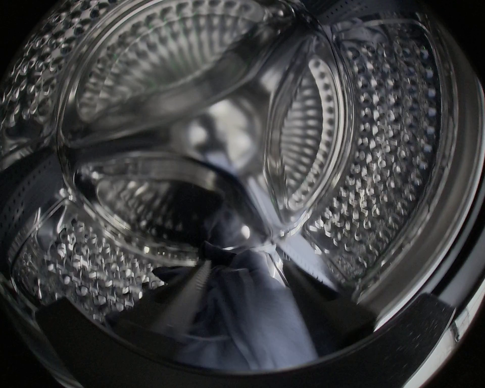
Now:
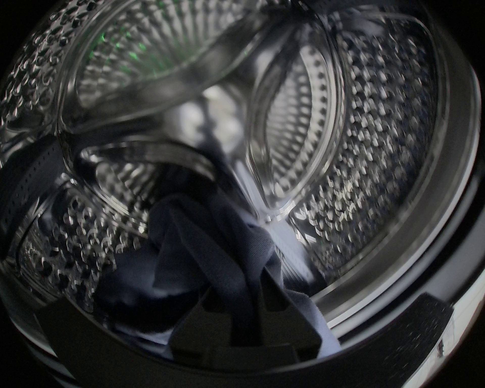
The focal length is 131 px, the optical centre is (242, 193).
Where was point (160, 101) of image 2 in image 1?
[165, 115]
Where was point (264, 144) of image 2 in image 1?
[279, 158]
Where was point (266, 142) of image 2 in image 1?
[280, 156]
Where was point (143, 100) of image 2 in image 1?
[147, 114]
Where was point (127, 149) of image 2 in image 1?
[131, 165]
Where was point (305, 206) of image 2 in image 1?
[320, 218]
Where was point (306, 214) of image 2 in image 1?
[321, 226]
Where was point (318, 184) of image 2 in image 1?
[331, 195]
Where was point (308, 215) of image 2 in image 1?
[323, 227]
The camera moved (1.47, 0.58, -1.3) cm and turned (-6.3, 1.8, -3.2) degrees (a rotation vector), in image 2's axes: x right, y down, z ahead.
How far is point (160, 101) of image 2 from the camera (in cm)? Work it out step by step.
In image 1: (165, 115)
Lens distortion: too large to triangulate
Estimated depth ≈ 11.5 cm
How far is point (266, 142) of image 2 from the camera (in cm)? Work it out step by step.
In image 1: (280, 156)
Lens distortion: small
Without the rotation = (280, 156) rotated by (6.3, -1.8, 3.2) degrees = (279, 142)
Parallax in x = 279 − 266 = 13 px
Pixels from centre = 279 − 242 = 37 px
Depth = (focal length × move right − pixels from centre × move ahead) ÷ parallax = (131 × 1.47 − 37 × (-1.3)) ÷ 13 = (192.57 − (-48.1)) ÷ 13 = 240.67 ÷ 13 = 18.5 cm
